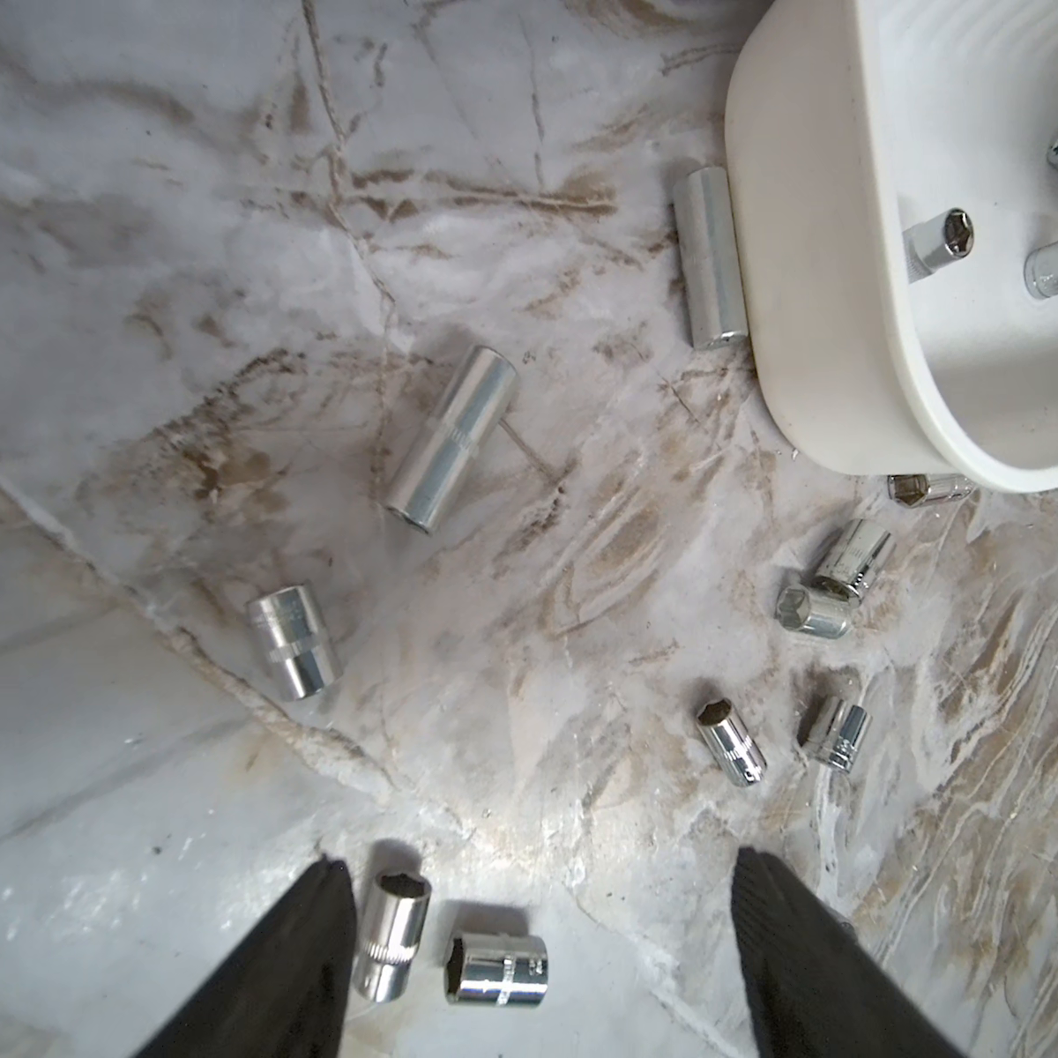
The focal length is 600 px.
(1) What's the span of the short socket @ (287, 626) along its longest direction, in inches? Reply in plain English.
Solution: I'd put the short socket @ (287, 626) at 1.0 inches.
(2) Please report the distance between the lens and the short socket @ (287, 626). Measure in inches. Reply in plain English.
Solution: The depth is 5.5 inches.
